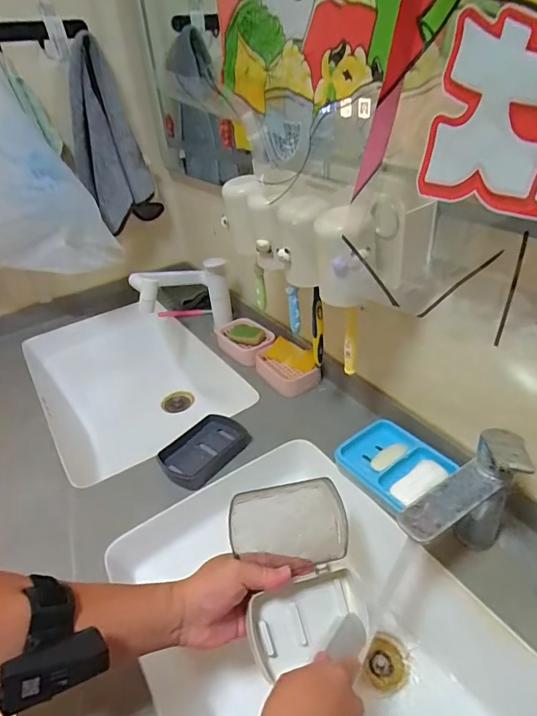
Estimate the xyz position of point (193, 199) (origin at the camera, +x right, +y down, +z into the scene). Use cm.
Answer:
(-17.5, -37.0, 102.5)

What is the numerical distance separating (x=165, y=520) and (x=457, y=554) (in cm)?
39.1

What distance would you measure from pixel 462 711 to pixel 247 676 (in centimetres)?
25.9

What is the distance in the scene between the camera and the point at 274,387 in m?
0.836

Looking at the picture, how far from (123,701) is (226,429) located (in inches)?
15.07

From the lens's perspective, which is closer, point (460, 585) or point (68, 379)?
point (460, 585)

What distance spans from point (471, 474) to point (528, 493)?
0.403 ft

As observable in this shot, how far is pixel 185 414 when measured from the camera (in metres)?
1.063

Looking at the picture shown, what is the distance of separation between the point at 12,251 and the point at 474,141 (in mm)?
882

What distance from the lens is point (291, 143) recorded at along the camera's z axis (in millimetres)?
595

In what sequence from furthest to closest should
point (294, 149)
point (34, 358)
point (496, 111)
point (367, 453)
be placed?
point (34, 358), point (367, 453), point (294, 149), point (496, 111)

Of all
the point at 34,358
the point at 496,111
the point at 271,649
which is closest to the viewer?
the point at 496,111

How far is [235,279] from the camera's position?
1047mm

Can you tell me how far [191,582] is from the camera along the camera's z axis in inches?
17.74

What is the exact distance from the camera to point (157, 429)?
1066 mm

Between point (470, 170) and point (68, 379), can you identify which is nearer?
point (470, 170)

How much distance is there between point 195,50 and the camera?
96.5cm

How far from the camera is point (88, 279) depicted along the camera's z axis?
3.666ft

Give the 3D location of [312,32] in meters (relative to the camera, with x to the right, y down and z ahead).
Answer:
(0.052, -0.387, 0.523)

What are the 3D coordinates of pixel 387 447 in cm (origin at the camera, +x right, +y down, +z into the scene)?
(17.8, 13.5, 66.0)

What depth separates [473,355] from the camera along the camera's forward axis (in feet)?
1.786

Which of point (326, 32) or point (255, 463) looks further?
point (255, 463)

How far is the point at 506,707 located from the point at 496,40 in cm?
66.4
